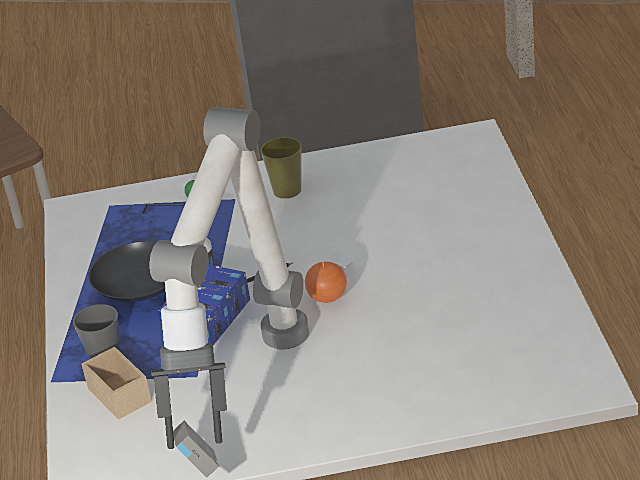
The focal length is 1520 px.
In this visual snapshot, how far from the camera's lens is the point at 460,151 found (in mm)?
3211

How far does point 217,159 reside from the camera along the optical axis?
2.398 metres

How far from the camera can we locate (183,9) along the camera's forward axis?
597.8 centimetres

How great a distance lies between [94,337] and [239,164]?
0.474m

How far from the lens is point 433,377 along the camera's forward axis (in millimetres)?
2630

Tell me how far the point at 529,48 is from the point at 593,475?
6.388ft

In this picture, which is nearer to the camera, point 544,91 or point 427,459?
point 427,459

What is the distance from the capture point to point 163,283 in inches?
115.60

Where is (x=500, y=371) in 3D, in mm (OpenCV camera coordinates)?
(312, 227, 2623)

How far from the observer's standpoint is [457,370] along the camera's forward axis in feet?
8.656

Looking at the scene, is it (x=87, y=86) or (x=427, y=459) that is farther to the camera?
(x=87, y=86)

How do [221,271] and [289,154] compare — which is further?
[289,154]

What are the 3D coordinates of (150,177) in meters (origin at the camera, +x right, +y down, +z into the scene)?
(-0.558, -0.206, 4.991)

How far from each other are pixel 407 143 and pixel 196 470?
40.69 inches

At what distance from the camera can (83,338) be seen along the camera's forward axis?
8.922ft

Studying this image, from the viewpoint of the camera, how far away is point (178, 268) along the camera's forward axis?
2.349m

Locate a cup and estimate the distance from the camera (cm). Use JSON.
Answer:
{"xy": [97, 329], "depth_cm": 278.5}

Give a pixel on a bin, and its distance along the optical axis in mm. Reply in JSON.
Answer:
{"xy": [116, 382], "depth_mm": 2710}

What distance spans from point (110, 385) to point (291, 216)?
58.1 centimetres
